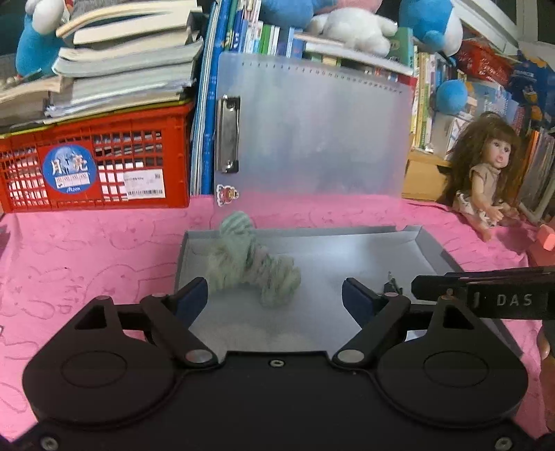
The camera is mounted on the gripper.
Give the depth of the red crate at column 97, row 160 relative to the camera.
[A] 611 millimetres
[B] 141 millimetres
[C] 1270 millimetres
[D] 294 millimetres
[D] 294 millimetres
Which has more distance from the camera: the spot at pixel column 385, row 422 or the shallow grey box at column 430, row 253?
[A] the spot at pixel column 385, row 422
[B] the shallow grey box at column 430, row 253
[B] the shallow grey box at column 430, row 253
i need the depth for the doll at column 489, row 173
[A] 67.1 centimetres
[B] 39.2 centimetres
[B] 39.2 centimetres
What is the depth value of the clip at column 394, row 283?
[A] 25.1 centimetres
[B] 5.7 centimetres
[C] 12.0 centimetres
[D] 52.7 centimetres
[A] 25.1 centimetres
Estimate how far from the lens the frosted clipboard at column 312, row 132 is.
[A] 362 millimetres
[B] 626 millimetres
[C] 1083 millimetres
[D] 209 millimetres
[A] 362 millimetres
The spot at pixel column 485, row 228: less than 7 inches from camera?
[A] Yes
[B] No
[B] No
